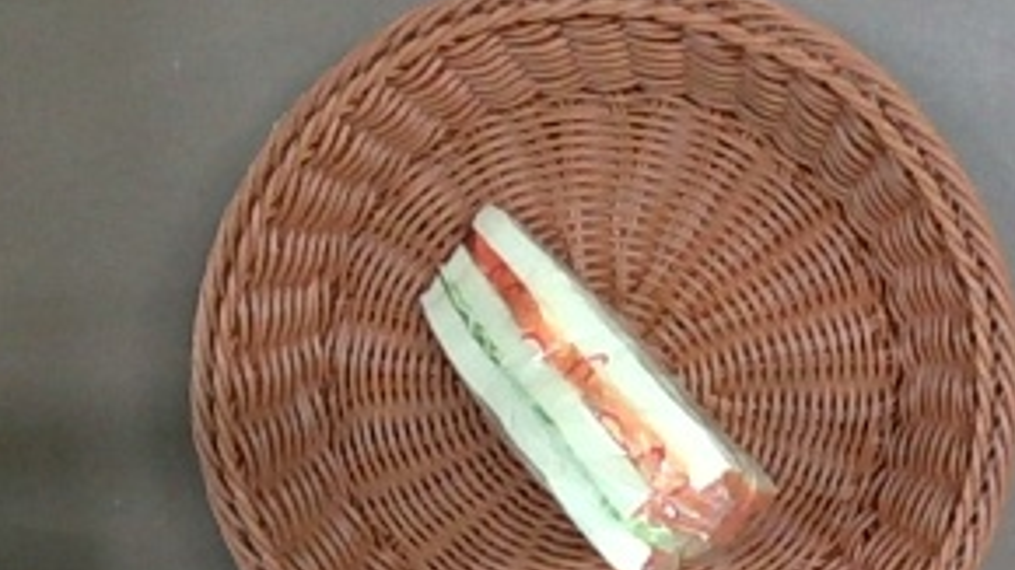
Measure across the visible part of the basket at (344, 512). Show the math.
Real size ≈ 29.4 cm
Edges: (213, 511), (1000, 248)
Size in pixels = √((1000 - 213)² + (511 - 248)²) = 830 px
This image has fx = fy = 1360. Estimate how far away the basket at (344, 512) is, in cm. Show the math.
Depth = focal length × real size / size in pixels = 1360 × 29.4 / 830 = 48.2 cm
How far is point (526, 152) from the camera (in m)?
0.504
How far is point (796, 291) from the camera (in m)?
0.513
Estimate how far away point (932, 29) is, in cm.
50.4
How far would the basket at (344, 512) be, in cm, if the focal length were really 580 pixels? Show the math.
Depth = focal length × real size / size in pixels = 580 × 29.4 / 830 = 20.5 cm
